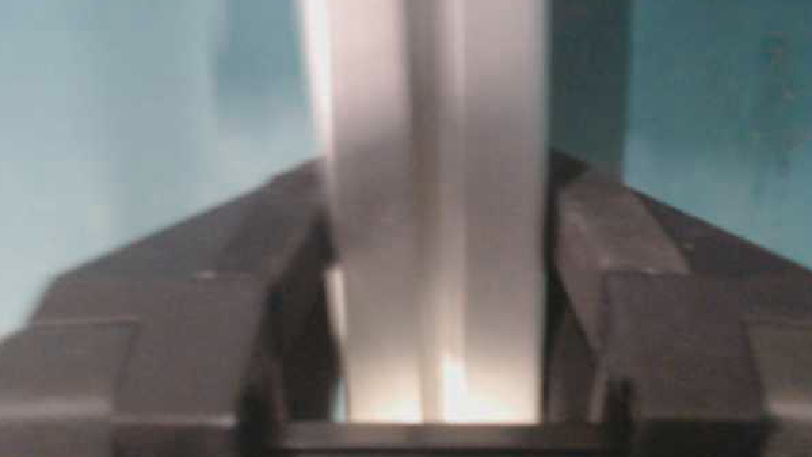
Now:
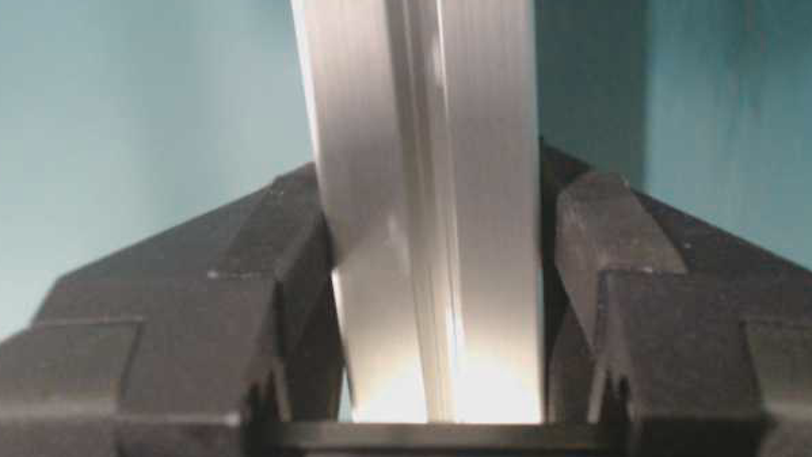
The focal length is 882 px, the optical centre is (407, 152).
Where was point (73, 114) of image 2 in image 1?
[22, 155]
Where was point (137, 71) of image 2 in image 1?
[97, 108]
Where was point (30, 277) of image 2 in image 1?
out of view
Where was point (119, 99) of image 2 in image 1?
[76, 140]
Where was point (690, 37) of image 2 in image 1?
[718, 89]
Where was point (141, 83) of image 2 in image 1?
[101, 122]
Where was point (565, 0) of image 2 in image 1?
[583, 45]
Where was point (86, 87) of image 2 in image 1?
[37, 125]
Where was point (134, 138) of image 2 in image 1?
[91, 184]
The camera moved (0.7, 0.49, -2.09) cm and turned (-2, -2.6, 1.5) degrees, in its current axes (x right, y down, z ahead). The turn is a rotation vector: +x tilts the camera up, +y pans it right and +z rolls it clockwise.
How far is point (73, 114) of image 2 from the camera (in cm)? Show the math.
In image 1: (22, 155)
Lens distortion: small
Without the rotation = (22, 155) rotated by (2, 2.6, -1.5) degrees = (68, 134)
Shift in y = 134 - 114 = 20 px
Pixels from centre = 134 - 152 = -18 px
Depth = (focal length * move down - pixels from centre * move ahead) / shift = (882 * 0.49 - (-18) * (-2.09)) / 20 = (432.18 - 37.62) / 20 = 394.56 / 20 = 19.7 cm
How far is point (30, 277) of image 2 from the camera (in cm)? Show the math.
In image 1: out of view, so can't triangulate
Estimated depth ~ 22.2 cm
